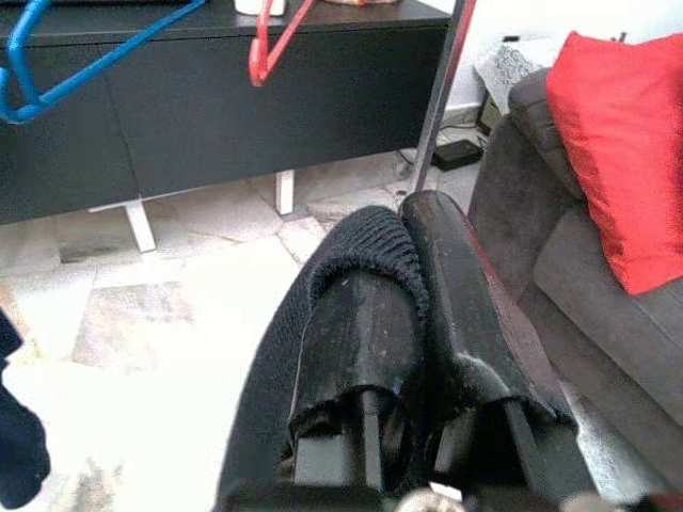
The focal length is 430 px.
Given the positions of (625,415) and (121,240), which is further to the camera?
(121,240)

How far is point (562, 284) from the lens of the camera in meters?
0.724

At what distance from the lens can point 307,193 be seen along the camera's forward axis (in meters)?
1.229

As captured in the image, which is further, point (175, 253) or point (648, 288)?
point (175, 253)

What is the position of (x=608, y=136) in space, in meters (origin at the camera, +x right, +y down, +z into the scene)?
(0.350, -0.149, 0.566)

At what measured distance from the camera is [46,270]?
3.084ft

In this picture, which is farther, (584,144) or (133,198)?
(133,198)

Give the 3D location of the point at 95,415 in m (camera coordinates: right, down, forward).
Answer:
(-0.416, 0.280, 0.722)

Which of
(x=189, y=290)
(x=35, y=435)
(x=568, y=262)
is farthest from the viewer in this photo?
(x=189, y=290)

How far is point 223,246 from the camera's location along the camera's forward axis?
1045 mm

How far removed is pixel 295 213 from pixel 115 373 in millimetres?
573

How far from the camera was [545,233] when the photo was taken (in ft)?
2.412

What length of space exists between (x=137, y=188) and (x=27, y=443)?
486mm

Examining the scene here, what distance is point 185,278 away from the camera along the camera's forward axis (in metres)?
0.961

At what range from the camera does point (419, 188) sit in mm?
741

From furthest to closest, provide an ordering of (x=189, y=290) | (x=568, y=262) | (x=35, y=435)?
(x=189, y=290) > (x=568, y=262) > (x=35, y=435)

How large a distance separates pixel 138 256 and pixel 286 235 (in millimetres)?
350

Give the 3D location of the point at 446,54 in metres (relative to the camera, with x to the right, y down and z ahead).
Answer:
(0.151, -0.281, 0.622)

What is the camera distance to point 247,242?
106.2 cm

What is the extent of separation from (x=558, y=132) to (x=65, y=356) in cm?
93.6

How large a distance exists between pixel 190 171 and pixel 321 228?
0.374 meters

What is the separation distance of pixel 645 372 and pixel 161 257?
0.961m

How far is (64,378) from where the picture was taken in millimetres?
767
